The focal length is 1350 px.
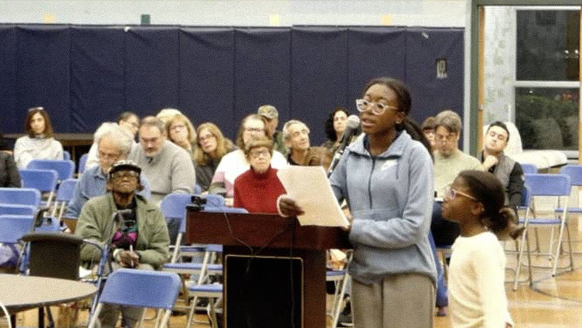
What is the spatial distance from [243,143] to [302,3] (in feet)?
22.9

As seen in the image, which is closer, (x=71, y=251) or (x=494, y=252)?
(x=494, y=252)

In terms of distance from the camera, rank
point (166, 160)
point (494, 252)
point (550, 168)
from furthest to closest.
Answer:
point (550, 168) → point (166, 160) → point (494, 252)

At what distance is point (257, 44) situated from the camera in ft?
60.5

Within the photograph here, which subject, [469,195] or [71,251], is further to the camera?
[71,251]

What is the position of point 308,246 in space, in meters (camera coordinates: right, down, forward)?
(0.07, 0.34, 5.64)

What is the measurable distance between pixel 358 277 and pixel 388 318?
0.22 metres

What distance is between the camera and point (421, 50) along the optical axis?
18.2 meters

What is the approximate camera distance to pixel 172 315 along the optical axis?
410 inches

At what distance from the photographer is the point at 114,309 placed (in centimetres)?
851

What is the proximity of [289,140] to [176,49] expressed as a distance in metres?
6.50

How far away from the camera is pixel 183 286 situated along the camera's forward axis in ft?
32.1

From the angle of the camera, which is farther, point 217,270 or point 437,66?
point 437,66

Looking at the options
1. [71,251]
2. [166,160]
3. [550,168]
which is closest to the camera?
[71,251]

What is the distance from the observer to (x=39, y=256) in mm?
8375

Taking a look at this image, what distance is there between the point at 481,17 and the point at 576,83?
87.6 inches

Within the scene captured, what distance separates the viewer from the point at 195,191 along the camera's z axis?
11547 millimetres

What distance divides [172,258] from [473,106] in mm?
7926

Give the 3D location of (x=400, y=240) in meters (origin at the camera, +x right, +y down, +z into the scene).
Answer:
(0.45, 0.32, 5.62)

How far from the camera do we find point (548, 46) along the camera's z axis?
18844mm

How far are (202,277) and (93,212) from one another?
2.92 ft

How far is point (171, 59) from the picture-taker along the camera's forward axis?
61.0 ft

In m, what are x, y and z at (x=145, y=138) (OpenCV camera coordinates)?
(-1.18, -0.20, 10.95)
